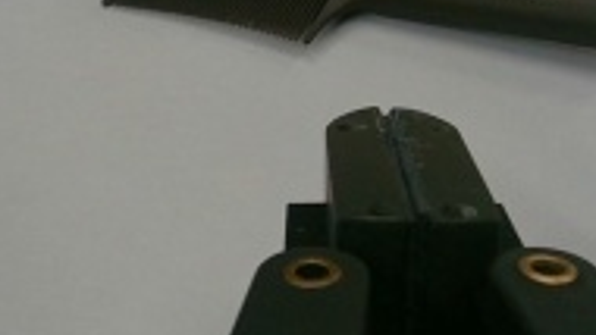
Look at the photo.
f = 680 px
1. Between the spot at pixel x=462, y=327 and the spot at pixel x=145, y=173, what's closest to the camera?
the spot at pixel x=462, y=327
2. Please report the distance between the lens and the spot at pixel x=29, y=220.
9.0 inches
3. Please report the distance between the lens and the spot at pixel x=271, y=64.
10.1 inches
